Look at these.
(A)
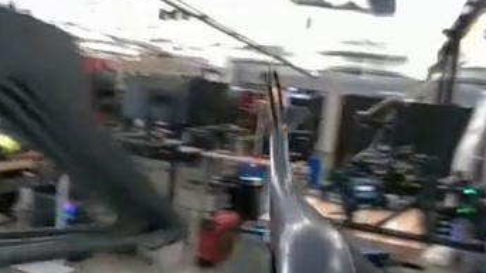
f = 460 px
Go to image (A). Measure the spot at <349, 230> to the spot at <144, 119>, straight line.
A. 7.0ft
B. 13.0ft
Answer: A.
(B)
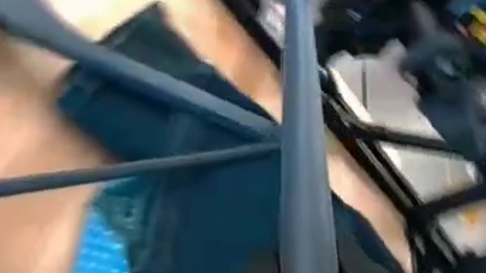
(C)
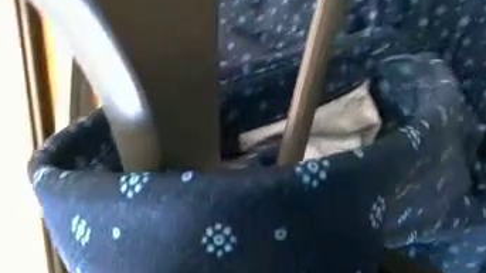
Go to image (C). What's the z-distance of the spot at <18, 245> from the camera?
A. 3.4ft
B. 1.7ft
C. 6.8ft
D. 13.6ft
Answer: B.
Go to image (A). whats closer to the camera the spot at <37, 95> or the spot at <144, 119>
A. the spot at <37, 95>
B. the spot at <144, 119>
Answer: A.
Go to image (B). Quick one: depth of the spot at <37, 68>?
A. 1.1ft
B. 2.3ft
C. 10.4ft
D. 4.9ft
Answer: A.
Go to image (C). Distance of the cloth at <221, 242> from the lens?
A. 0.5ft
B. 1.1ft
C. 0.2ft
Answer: C.
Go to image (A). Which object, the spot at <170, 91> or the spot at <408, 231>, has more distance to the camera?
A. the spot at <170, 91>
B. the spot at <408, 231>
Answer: A.
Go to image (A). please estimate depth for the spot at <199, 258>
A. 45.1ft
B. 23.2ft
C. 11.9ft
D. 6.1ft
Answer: C.
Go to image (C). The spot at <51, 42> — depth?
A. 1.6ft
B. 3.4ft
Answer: A.
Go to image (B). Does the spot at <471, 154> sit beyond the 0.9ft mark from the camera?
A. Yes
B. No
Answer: A.
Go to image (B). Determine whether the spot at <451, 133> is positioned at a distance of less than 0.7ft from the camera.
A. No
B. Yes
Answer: A.
